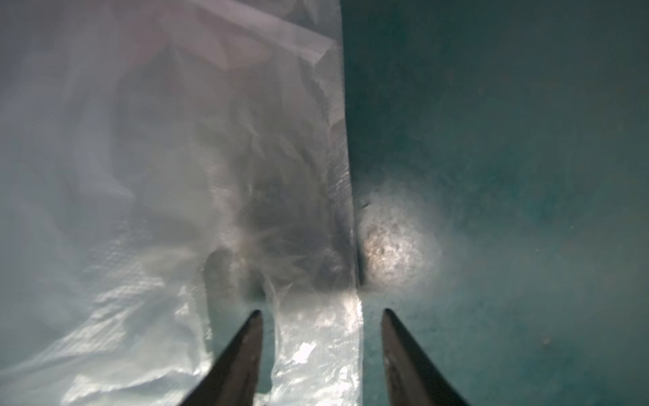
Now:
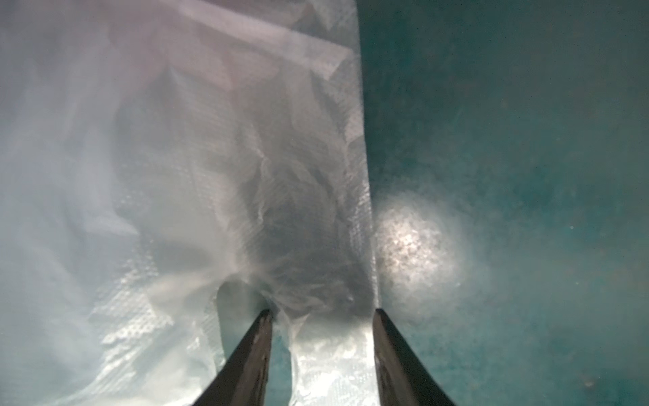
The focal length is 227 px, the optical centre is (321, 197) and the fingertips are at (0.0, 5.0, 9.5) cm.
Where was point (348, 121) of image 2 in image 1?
[331, 106]
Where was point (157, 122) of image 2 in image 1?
[156, 95]
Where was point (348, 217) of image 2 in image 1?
[329, 193]
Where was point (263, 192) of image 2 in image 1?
[253, 166]
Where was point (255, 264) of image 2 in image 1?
[244, 235]
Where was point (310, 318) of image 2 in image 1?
[293, 287]
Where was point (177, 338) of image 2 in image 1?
[167, 302]
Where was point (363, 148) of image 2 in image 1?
[344, 130]
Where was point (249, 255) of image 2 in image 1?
[238, 225]
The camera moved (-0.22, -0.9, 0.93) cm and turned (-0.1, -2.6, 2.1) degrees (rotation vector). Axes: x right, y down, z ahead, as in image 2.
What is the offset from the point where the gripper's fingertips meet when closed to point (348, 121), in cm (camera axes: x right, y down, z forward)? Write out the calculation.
Same point in image 1: (331, 106)
Lens distortion: small, but non-square pixels can throw off triangulation
Estimated depth ≈ 7.6 cm
Right of the camera = (x − centre x) × depth / focal length = (348 − 321) × 7.6 / 227 = 0.9 cm
Down from the camera = (y − centre y) × depth / focal length = (121 − 197) × 7.6 / 227 = -2.5 cm
From the fingertips = (right, down, depth) − fingertips = (0.9, -2.5, 7.6) − (0.0, 5.0, 9.5) = (0.9, -7.5, -1.9) cm
Would the fingertips close on that exact spot? no
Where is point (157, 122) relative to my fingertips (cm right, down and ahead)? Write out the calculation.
Same point in image 1: (156, 95)
Lens distortion: small, but non-square pixels can throw off triangulation
Estimated depth ≈ 7.7 cm
Right of the camera ≈ -5.6 cm
Down from the camera ≈ -2.4 cm
From the fingertips = (right, down, depth) − fingertips = (-5.6, -2.4, 7.7) − (0.0, 5.0, 9.5) = (-5.6, -7.4, -1.8) cm
Would the fingertips close on that exact spot? no
